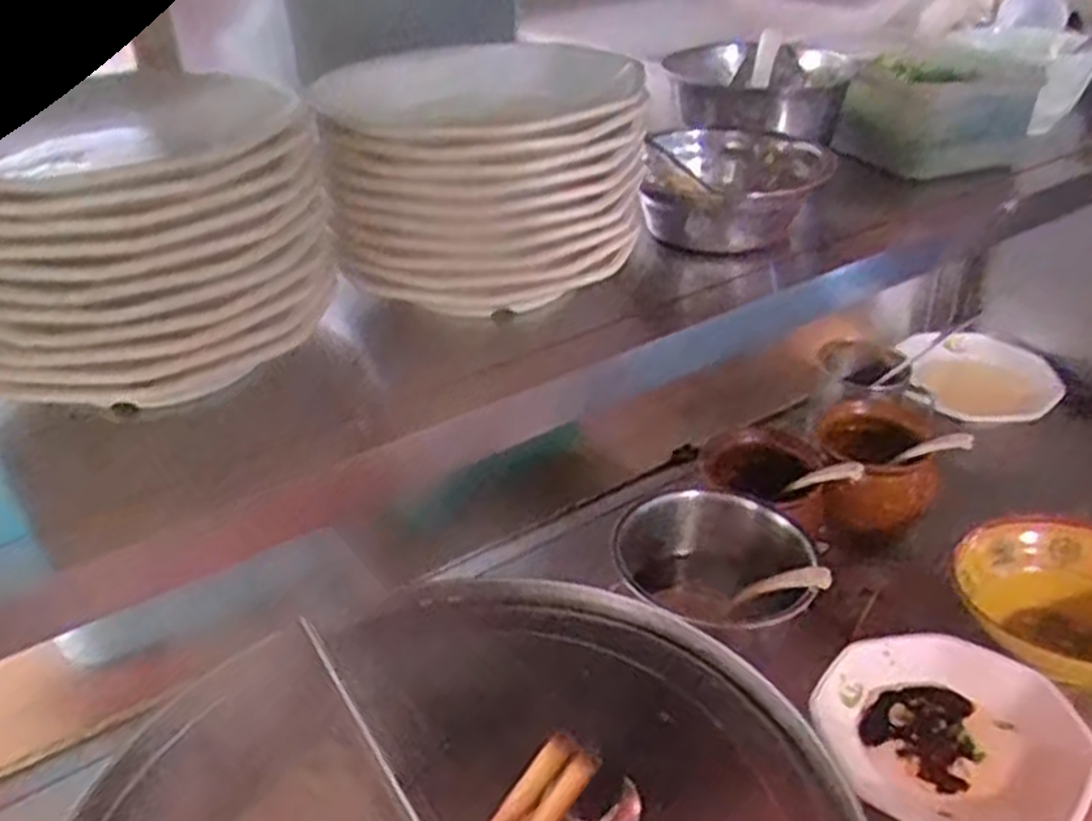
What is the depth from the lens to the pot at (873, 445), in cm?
86.6
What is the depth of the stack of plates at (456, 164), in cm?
53.1
